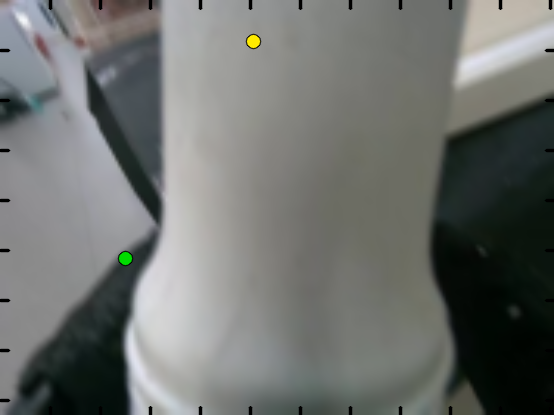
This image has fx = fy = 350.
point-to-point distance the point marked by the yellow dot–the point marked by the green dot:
55 mm
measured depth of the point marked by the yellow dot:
80 mm
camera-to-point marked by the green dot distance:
69 mm
